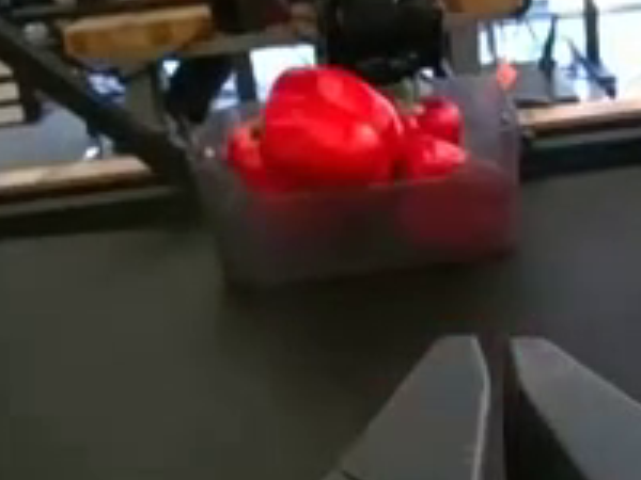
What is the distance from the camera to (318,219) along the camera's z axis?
58.4cm

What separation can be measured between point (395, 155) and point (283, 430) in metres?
0.205

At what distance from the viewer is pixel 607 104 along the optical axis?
76.2 centimetres

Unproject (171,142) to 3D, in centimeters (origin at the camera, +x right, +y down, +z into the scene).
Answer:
(-10.3, -6.9, 75.1)

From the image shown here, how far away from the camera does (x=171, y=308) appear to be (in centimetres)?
58.5

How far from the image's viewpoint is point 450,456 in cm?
7.7

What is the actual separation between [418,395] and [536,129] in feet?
2.208

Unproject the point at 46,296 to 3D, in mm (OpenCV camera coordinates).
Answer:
(-158, 33, 628)

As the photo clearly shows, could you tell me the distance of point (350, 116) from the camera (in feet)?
1.924

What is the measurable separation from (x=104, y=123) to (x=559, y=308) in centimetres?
38.3

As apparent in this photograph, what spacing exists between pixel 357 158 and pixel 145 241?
18.4 cm

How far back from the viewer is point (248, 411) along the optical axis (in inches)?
18.26

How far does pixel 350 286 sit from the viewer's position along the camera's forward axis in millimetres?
579

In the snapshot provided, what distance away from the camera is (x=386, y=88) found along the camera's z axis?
2.192 feet

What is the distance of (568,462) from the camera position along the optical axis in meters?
0.078

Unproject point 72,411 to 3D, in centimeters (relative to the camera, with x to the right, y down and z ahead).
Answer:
(-11.1, 7.8, 48.8)

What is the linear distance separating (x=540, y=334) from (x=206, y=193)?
0.695ft

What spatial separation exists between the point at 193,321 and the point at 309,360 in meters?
0.087
